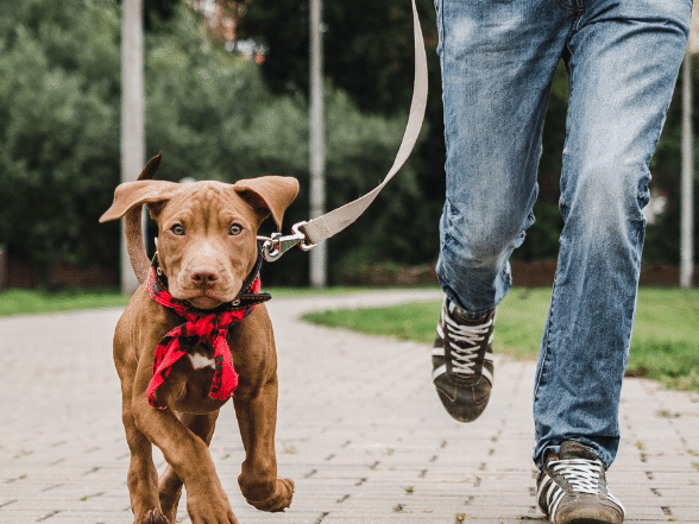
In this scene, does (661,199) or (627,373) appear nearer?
(627,373)

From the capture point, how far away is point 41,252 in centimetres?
3753

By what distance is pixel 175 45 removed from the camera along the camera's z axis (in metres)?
38.6

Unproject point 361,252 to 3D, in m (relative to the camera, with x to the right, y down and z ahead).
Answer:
(0.40, -0.30, 40.01)

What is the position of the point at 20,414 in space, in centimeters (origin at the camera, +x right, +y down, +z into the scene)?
(-205, 95, 802)

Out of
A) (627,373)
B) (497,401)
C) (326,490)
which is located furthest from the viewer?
(627,373)

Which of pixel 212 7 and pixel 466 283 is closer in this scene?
pixel 466 283

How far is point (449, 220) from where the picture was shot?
421 cm

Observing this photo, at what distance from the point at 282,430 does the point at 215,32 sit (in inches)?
1531

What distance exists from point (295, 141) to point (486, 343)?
31.6 meters

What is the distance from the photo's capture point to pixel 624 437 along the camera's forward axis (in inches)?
243

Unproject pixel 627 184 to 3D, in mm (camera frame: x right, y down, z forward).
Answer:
(821, -228, 3685)

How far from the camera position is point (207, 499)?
2966 mm

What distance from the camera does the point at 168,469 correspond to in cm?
351

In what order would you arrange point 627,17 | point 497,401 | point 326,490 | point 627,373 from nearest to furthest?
point 627,17 → point 326,490 → point 497,401 → point 627,373

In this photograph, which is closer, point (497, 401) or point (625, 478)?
point (625, 478)

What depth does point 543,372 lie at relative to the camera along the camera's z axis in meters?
4.03

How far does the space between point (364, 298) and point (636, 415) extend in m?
19.4

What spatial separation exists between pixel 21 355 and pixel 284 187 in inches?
404

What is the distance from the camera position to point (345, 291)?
104 ft

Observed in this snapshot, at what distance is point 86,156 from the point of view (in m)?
35.1

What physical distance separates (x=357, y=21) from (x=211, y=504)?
37759mm

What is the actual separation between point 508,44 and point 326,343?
10412 mm
